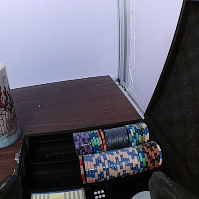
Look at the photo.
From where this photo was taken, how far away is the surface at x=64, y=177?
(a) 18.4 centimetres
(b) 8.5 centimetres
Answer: a
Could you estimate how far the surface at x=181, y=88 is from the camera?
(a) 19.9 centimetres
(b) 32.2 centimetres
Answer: a
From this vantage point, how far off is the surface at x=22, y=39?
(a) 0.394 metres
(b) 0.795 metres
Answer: a
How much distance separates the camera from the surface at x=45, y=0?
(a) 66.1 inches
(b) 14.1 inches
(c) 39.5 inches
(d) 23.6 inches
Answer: b
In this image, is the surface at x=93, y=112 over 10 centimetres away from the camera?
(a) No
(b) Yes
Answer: b
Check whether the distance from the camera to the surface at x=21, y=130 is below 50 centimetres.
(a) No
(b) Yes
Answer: b
